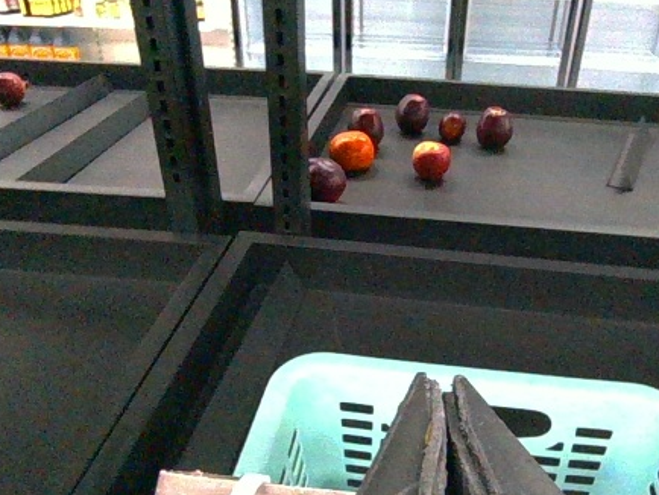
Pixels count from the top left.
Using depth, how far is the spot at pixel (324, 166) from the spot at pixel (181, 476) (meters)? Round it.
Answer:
0.87 m
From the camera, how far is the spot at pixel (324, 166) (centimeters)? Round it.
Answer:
107 cm
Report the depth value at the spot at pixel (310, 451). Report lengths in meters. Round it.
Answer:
0.45 m
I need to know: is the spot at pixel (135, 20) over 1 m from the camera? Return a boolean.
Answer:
False
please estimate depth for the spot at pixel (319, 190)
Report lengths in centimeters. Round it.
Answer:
106 cm
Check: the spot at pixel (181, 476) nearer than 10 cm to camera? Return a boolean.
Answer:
False
